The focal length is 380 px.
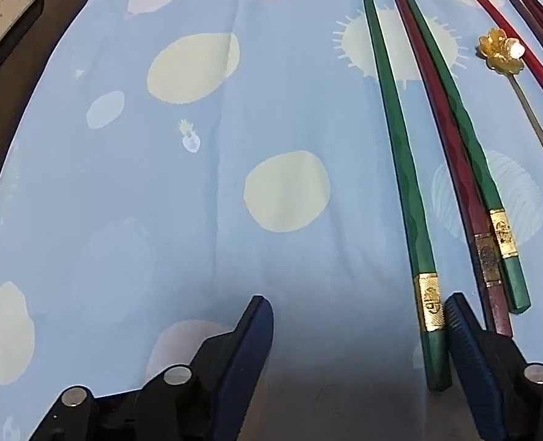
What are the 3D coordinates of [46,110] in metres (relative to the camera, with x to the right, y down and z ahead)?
(-0.143, -0.063, 0.196)

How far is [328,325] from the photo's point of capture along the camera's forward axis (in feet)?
0.396

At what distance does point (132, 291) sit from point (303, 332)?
6.8 centimetres

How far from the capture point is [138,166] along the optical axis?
162 mm

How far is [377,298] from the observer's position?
121 millimetres

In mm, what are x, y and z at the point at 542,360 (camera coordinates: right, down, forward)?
(91, 51, 99)

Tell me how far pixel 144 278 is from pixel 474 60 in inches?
7.24

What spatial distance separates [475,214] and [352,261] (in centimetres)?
5.0

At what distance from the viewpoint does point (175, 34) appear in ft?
0.651

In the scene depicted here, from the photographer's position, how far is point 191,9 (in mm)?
207

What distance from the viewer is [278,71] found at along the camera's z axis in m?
0.171

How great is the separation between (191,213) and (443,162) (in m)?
0.102

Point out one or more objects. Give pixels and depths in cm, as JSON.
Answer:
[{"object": "blue tablecloth", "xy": [110, 185], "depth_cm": 16.0}, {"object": "gold flower-headed spoon", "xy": [532, 123], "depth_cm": 13.9}]

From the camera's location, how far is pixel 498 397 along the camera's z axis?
0.063 m

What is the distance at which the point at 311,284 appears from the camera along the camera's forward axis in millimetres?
127

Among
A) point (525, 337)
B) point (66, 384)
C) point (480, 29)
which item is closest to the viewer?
point (525, 337)

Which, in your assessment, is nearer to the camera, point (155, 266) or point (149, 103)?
point (155, 266)

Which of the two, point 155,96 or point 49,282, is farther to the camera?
point 155,96
